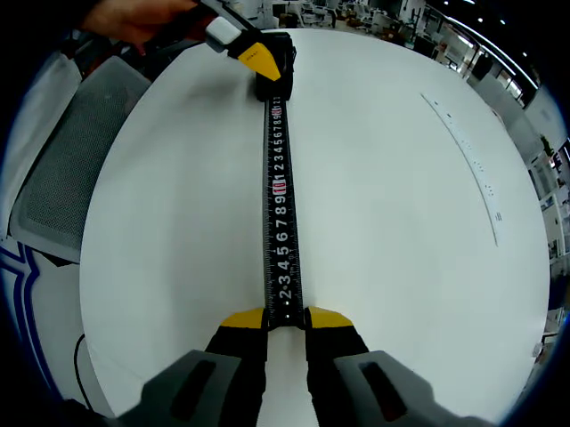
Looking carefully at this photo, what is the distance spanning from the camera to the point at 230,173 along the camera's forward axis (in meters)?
0.17

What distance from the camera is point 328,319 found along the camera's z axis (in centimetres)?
8.7

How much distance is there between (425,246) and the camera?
140mm

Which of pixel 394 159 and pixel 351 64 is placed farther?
pixel 351 64

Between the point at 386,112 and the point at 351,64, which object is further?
the point at 351,64

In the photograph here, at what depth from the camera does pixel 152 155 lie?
181 millimetres

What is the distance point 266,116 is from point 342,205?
125mm

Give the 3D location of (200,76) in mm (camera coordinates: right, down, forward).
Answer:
(-163, -269, 248)

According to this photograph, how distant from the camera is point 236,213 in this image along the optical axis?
6.02 inches

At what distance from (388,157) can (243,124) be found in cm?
16.3

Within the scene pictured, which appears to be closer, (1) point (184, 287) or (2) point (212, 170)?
(1) point (184, 287)

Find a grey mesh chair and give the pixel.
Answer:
(61, 151)

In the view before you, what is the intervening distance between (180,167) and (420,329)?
0.28 meters

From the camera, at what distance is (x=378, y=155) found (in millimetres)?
173

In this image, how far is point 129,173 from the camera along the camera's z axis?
0.574ft

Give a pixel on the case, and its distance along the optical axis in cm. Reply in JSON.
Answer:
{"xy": [274, 76], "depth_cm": 15.1}

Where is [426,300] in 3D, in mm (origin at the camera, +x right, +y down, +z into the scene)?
(123, 71, 124)

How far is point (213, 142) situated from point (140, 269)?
6.00 inches

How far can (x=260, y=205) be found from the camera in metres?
0.15
